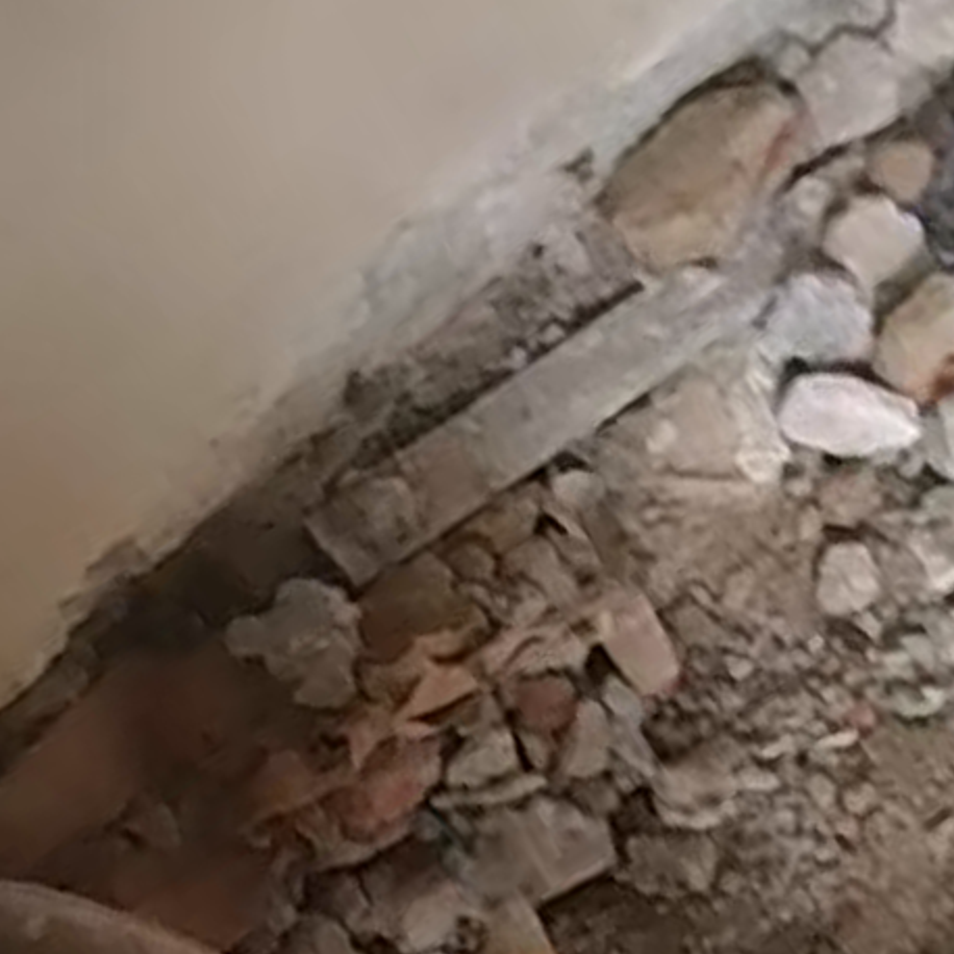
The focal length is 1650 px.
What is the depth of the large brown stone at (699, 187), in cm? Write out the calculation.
Edges: (626, 253), (793, 93)
Physical span ≈ 9.0 cm
Span in the image = √((793 − 626)² + (253 − 93)²) = 231 px
Depth = focal length × physical span / span in the image = 1650 × 9.0 / 231 = 64.3 cm
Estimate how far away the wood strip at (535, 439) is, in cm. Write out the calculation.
Edges: (328, 561), (767, 275)
Physical span ≈ 19.5 cm
Span in the image = √((767 − 328)² + (561 − 275)²) = 524 px
Depth = focal length × physical span / span in the image = 1650 × 19.5 / 524 = 61.4 cm
